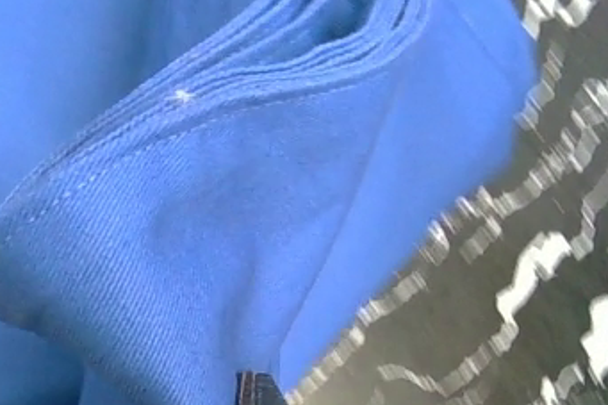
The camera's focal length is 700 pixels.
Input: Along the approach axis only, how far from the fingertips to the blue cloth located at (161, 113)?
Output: 0.026 m
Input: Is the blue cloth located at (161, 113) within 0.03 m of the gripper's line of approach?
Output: No
